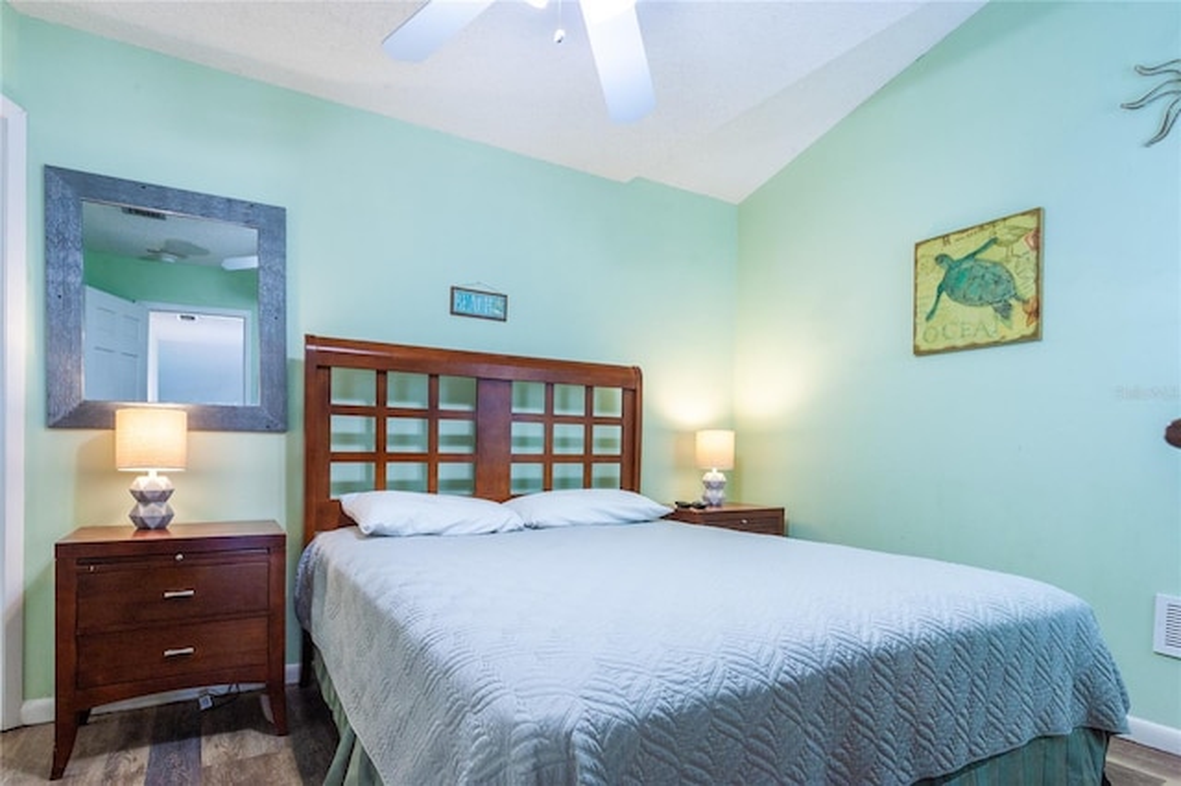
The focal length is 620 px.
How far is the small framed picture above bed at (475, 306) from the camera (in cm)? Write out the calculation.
Edges: (449, 300), (508, 307)
Real span: about 28.7 cm
Apparent span = sqrt((508 - 449)^2 + (307 - 300)^2) = 59 px
Depth = focal length * real span / apparent span = 620 * 28.7 / 59 = 301.6 cm
